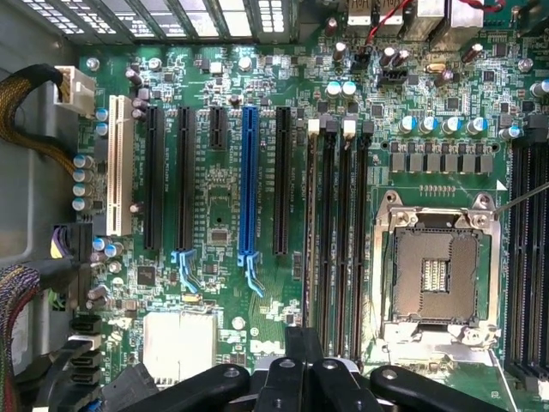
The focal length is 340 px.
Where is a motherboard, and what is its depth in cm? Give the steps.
Location: (268, 189)
Opposite edges: (75, 206), (542, 206)
Size in pixels = 542 - 75 = 467 px
Physical size ≈ 28.9 cm
Distance = focal length * physical size / size in pixels = 340 * 28.9 / 467 = 21.0 cm
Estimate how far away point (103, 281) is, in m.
0.222
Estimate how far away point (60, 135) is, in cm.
21.6
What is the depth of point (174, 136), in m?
0.218
